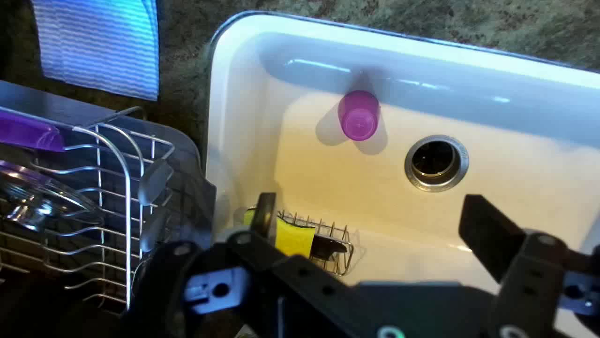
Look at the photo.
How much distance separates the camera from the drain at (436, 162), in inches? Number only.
25.8
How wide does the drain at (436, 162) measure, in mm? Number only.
111
